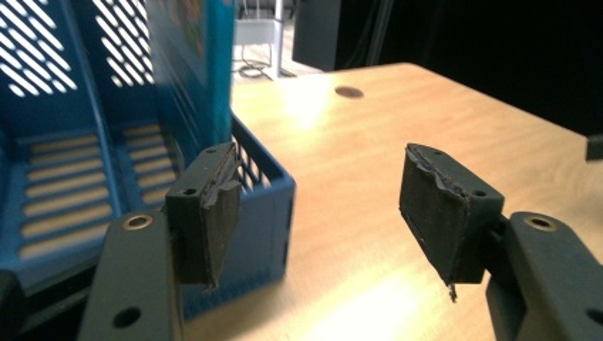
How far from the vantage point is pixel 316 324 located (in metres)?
0.196

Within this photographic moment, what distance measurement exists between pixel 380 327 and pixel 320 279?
0.050 meters

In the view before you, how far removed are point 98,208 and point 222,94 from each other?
0.195m

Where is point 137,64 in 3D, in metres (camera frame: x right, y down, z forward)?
(-0.173, -0.112, 0.324)

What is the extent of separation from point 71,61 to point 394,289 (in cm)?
35.2

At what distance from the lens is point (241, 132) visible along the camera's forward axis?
214 mm

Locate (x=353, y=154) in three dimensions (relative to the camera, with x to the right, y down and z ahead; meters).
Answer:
(0.061, -0.019, 0.362)

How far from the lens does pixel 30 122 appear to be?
306mm

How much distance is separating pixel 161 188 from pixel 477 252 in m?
0.264

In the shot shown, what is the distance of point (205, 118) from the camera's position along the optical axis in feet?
0.482

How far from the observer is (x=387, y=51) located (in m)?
1.603

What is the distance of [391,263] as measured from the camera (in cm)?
24.0

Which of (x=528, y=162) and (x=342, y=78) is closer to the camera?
(x=528, y=162)

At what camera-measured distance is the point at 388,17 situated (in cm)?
149.7

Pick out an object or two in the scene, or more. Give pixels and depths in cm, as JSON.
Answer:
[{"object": "book", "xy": [195, 57], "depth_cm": 14.9}, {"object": "crate", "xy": [256, 206], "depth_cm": 16.3}]

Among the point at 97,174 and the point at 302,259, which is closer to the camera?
the point at 302,259

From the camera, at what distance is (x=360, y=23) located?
178.5 centimetres
